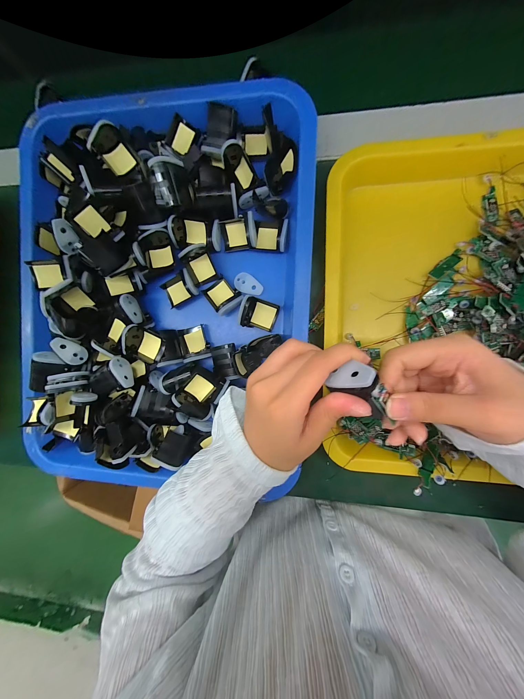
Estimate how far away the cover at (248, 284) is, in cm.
27.5
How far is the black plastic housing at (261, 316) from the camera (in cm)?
26.7
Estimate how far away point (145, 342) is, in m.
0.251
